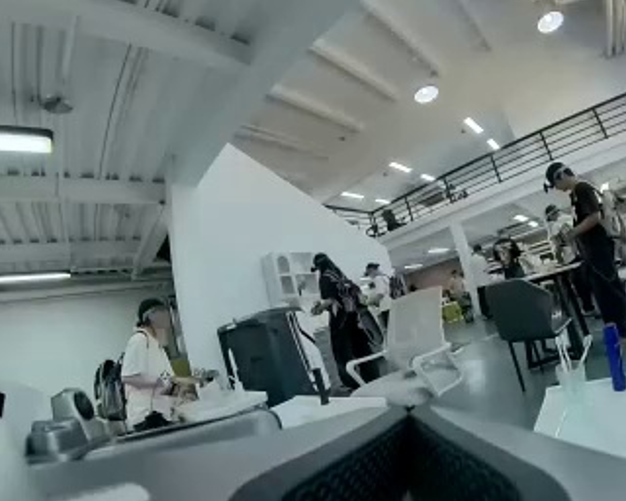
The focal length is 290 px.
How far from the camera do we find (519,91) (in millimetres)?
4759

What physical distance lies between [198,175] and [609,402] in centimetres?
294.8

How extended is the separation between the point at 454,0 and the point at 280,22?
4.986m

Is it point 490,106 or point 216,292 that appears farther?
point 490,106

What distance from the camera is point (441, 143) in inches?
257.19

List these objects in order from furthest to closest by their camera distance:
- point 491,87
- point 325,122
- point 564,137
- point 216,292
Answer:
point 325,122, point 491,87, point 564,137, point 216,292

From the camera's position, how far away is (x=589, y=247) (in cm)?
148.6

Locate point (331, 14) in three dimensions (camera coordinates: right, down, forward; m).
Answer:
(0.015, -1.171, 1.277)

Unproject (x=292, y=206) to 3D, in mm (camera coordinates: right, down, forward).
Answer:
(-323, -671, 4626)

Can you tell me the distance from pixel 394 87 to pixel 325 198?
154.99 inches

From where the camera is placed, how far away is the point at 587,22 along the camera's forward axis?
325.5 cm

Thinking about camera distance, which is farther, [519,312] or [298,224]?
[298,224]

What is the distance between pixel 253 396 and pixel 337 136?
750.4 centimetres

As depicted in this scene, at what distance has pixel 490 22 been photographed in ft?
13.682

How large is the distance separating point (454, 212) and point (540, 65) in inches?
149.28

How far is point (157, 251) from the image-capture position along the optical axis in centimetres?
418.5

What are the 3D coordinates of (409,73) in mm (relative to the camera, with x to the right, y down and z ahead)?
(2017, -4200, 6050)

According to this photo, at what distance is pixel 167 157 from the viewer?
262.5 cm

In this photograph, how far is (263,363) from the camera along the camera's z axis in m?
2.271

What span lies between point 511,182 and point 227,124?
532.8cm

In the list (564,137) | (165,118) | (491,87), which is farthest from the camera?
(491,87)

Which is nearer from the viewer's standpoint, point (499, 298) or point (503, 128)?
point (499, 298)

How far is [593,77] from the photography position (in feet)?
11.492
